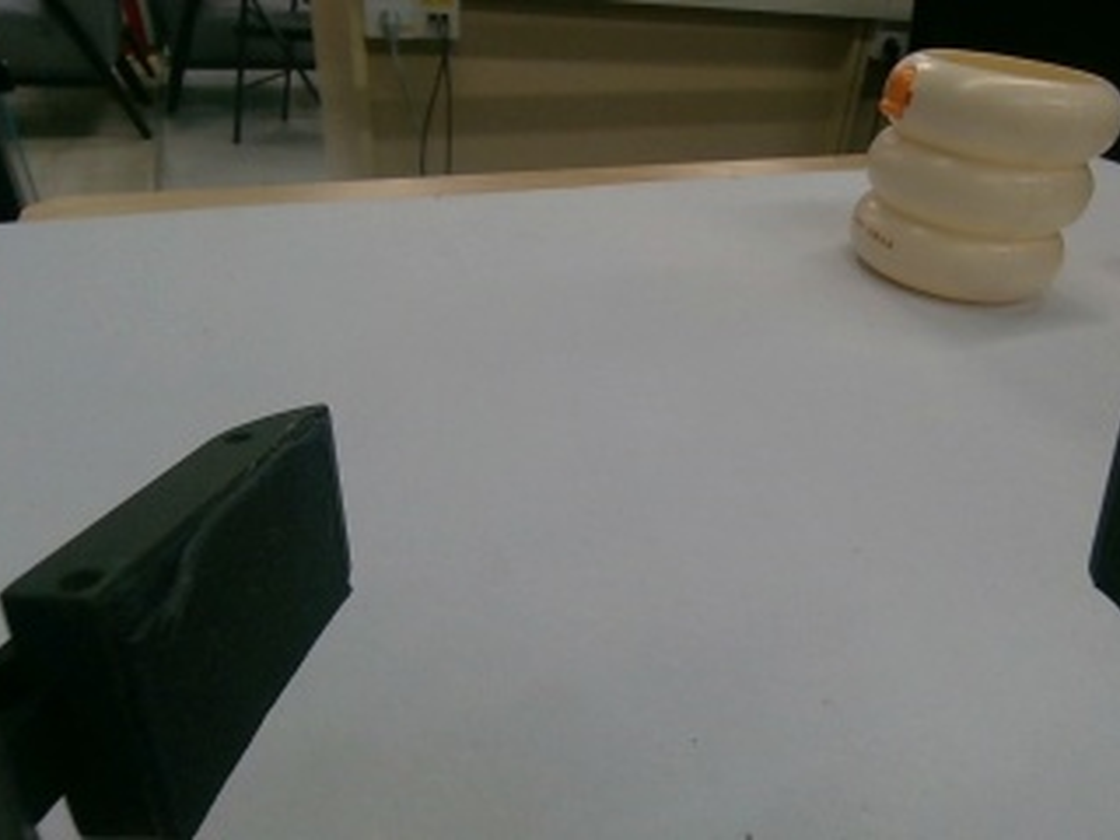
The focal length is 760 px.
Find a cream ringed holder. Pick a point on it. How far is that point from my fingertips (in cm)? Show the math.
Where the fingertips would meet: at (704, 433), depth ≈ 11.2 cm
Cream ringed holder: at (988, 173), depth ≈ 32.8 cm
Ahead = object depth - fingertip depth = 32.8 - 11.2 = 21.6 cm
Right of the fingertips ≈ 14.3 cm
Down from the fingertips ≈ -10.9 cm
Distance = √(ahead² + right² + down²) = √(21.6² + 14.3² + (-10.9)²) = 28.1 cm
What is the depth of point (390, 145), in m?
1.505
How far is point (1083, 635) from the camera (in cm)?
19.0
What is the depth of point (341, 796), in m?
0.136
